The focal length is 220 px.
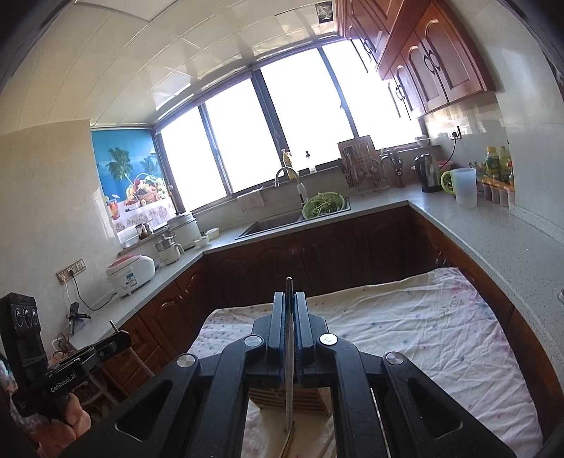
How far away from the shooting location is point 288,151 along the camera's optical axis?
180.7cm

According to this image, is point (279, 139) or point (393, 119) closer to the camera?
point (393, 119)

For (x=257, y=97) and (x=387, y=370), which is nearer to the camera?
(x=387, y=370)

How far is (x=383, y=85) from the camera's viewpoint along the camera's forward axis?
130.5 cm

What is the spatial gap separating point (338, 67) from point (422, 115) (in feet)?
3.312

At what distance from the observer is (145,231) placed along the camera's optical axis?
5.314 feet

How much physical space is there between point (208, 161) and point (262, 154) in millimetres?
605

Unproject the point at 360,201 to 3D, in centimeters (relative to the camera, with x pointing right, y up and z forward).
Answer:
(48.4, 26.7, 136.2)

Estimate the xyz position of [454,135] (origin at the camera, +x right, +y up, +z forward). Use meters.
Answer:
(1.149, 0.727, 1.012)

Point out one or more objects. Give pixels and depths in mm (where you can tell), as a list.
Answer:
- kettle (427, 174): 1027 mm
- grey counter (494, 240)
- wooden utensil holder (297, 400): 268 mm

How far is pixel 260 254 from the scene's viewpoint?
55.92 inches

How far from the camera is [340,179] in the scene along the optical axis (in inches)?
64.10

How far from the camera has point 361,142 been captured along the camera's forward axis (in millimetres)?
1403

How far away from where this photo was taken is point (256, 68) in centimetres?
156.3

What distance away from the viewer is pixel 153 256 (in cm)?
154.4

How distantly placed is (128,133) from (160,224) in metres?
1.079

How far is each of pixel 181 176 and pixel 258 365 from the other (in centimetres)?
255.1

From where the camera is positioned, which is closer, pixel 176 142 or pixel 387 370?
pixel 387 370
